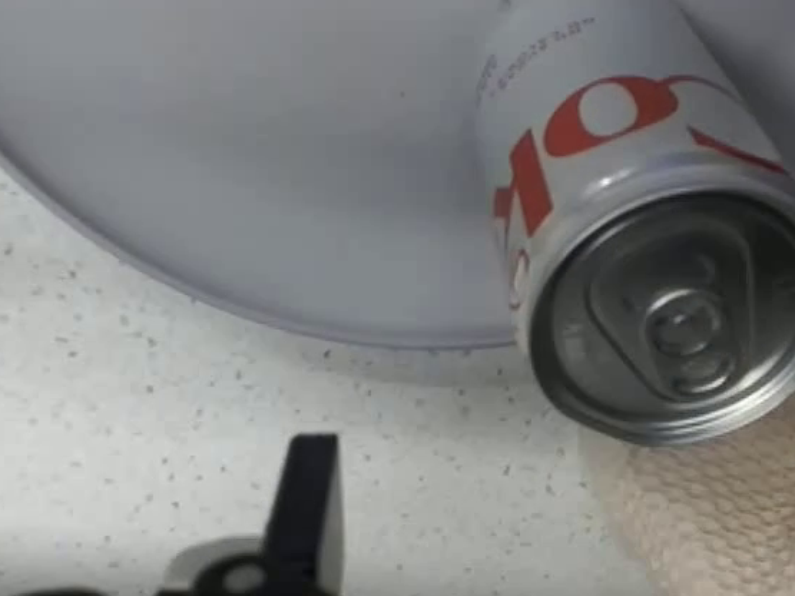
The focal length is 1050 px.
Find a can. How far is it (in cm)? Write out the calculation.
Location: (675, 275)
Edges: (498, 246), (787, 174)
Size in the image = sqrt((787 - 498)^2 + (246 - 174)^2) = 298 px
Real size ≈ 5.1 cm
Distance = focal length * real size / size in the image = 1050 * 5.1 / 298 = 18.0 cm
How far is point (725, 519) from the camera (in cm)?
29.9
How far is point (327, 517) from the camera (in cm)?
13.1
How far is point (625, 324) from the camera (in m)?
0.180
